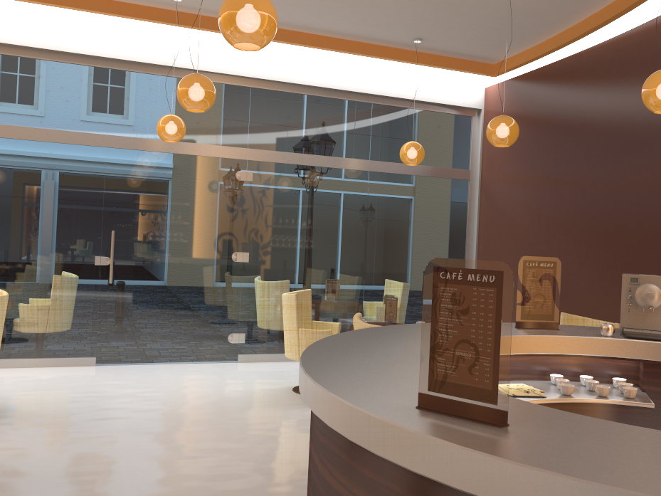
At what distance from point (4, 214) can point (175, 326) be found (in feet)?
7.32

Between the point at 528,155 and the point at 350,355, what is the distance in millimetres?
6080

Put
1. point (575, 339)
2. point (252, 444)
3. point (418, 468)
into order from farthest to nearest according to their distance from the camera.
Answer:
point (252, 444)
point (575, 339)
point (418, 468)

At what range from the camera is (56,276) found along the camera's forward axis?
7.07m

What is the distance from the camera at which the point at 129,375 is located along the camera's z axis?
6.84 metres

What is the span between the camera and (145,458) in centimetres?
435

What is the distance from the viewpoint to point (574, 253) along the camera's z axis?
6974 mm

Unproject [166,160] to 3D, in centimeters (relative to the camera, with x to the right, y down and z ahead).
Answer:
(-193, -103, 744)

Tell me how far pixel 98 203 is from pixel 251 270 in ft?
6.38

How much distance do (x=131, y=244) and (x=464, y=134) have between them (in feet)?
15.4

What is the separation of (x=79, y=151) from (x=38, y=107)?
0.62 metres

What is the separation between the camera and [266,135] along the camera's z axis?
25.7ft

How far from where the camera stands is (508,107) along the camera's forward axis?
8287 millimetres

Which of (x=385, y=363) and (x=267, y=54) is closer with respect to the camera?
(x=385, y=363)

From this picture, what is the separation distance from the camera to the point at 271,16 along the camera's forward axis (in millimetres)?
3077

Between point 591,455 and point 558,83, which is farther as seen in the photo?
point 558,83

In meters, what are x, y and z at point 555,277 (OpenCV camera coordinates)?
(1.29, 0.17, 3.63)

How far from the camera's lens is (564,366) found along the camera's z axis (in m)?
3.55

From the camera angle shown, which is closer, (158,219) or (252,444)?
(252,444)

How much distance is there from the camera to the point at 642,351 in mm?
3322

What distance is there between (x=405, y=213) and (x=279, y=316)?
220 cm

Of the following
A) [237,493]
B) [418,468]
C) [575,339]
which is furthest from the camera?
[237,493]

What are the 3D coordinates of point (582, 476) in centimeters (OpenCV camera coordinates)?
(50, 46, 126)
